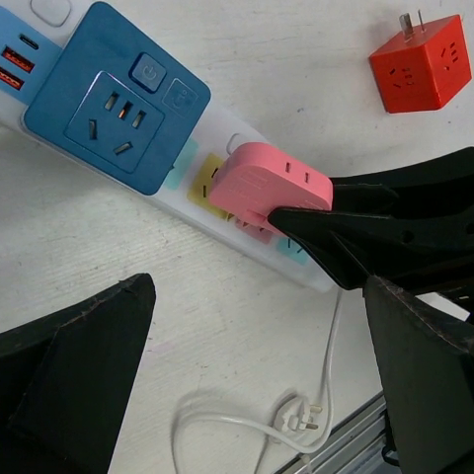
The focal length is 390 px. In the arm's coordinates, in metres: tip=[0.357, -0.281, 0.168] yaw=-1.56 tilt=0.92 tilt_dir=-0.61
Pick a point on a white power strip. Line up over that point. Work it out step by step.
White power strip: at (47, 22)
Where the gripper would land: (135, 234)
Error right in the picture ~ -0.047 m
Error up in the picture ~ 0.117 m
Picture right, in the arm's axes = (cos(yaw), sin(yaw)) = (cos(-1.56), sin(-1.56)) = (0.011, -1.000)
Picture up, in the arm's axes = (-sin(yaw), cos(yaw)) = (1.000, 0.011)
Move = error right * picture right + error up * picture up = -0.047 * (0.011, -1.000) + 0.117 * (1.000, 0.011) = (0.116, 0.048) m
New position = tip + move = (0.357, -0.281) + (0.116, 0.048) = (0.473, -0.233) m
Length of the move = sqrt(0.116**2 + 0.048**2) = 0.126 m
Lined up to begin with (within 0.02 m)? 0.126 >= 0.02, so no
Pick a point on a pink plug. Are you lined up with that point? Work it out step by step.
Pink plug: at (261, 180)
Where the gripper would land: (135, 234)
Error right in the picture ~ 0.041 m
Error up in the picture ~ 0.038 m
Picture right, in the arm's axes = (cos(yaw), sin(yaw)) = (cos(-1.56), sin(-1.56)) = (0.011, -1.000)
Picture up, in the arm's axes = (-sin(yaw), cos(yaw)) = (1.000, 0.011)
Move = error right * picture right + error up * picture up = 0.041 * (0.011, -1.000) + 0.038 * (1.000, 0.011) = (0.038, -0.041) m
New position = tip + move = (0.357, -0.281) + (0.038, -0.041) = (0.395, -0.322) m
Length of the move = sqrt(0.038**2 + (-0.041)**2) = 0.056 m
Lined up (within 0.02 m)? 0.056 >= 0.02, so no
